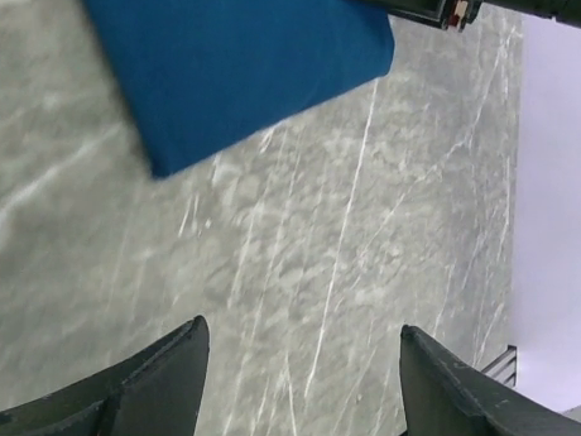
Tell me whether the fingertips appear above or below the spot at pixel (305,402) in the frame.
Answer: Above.
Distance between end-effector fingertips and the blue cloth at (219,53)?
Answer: Roughly 21.8 cm.
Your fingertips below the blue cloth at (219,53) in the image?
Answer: Yes.
